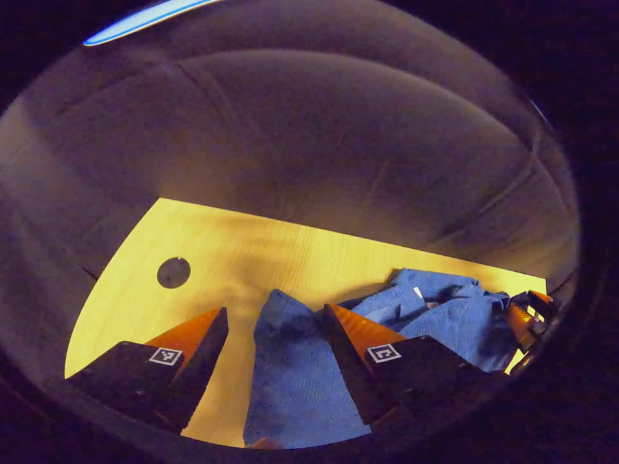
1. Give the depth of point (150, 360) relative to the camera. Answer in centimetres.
Roughly 5 centimetres from the viewpoint.
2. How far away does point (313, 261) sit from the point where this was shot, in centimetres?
Roughly 30 centimetres.
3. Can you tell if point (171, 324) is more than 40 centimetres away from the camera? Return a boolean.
False
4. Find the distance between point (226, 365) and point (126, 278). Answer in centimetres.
About 23 centimetres.
